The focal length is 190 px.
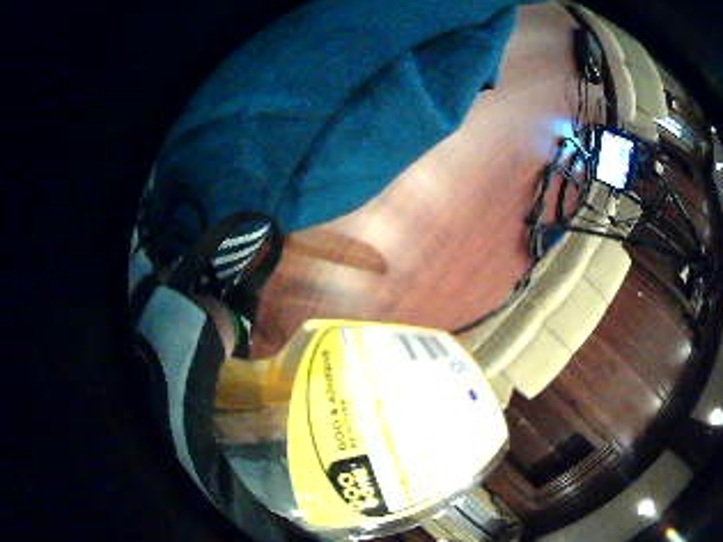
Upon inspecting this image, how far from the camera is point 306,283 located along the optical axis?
0.131m

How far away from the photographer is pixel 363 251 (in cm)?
13.1

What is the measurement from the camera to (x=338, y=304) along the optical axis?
0.151 m

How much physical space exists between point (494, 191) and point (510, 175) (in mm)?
30

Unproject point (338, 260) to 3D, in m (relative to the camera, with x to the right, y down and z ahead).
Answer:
(-0.016, -0.007, 0.129)

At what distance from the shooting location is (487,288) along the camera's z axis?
244 mm

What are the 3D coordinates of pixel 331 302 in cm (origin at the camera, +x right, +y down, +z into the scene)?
(-2.4, 2.4, 14.8)

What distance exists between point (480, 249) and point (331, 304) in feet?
0.544

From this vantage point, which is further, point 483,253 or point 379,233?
point 483,253

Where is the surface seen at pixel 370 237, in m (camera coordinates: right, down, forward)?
(0.006, -0.022, 0.127)

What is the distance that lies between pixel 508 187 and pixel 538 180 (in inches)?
3.12

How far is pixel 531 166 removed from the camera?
0.418 feet

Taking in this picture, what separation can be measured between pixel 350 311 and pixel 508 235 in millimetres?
213

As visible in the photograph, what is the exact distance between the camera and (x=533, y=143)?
10.8cm

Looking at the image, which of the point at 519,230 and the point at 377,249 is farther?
the point at 519,230

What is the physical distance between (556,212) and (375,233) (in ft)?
1.137

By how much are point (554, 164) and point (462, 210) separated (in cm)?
16.8

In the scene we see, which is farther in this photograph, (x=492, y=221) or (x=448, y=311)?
(x=448, y=311)

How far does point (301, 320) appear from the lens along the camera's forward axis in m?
0.147

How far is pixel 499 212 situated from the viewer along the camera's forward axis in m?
0.155

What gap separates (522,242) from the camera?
8.35 inches
